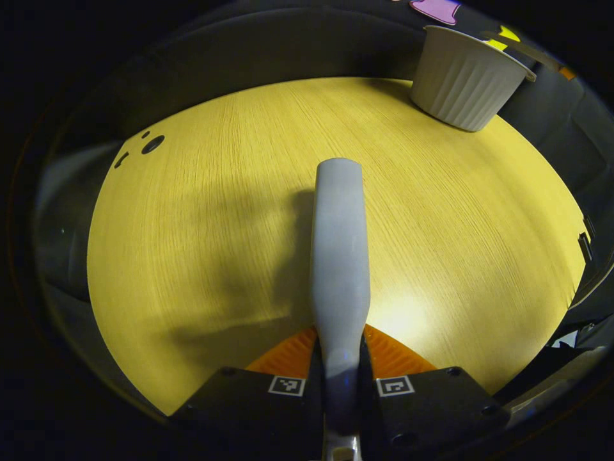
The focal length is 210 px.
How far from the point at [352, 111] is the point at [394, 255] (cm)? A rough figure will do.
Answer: 24 centimeters
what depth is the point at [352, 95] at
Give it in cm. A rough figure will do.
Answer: 27 centimeters
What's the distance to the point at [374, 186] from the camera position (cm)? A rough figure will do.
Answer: 19 centimeters
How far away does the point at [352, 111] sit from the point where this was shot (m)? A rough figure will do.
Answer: 0.25 meters
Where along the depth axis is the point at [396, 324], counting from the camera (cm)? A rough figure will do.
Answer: 14 centimeters
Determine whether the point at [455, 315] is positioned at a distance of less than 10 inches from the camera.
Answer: Yep
